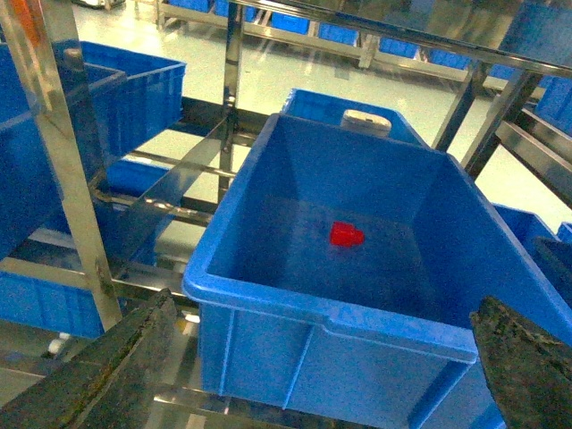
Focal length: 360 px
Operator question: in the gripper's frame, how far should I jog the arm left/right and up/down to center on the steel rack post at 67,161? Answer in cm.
24.3 to the left; 5.7 down
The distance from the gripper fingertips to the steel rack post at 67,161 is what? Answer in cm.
36.2
